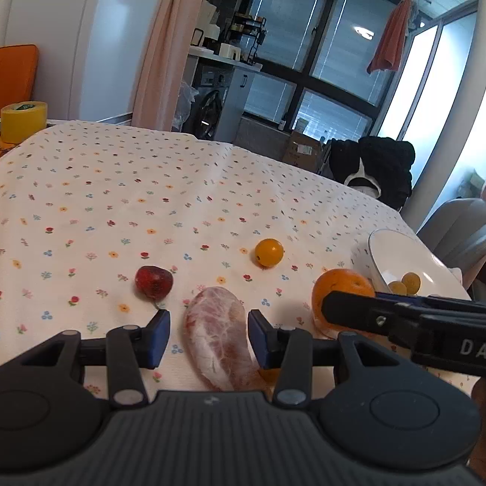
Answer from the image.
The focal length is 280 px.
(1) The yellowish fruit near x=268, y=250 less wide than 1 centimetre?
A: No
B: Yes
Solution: A
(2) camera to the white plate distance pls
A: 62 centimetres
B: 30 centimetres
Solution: B
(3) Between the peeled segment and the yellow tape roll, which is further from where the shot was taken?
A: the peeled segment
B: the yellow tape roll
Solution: B
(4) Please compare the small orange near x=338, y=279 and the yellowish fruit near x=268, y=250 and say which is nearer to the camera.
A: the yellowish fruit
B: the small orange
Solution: B
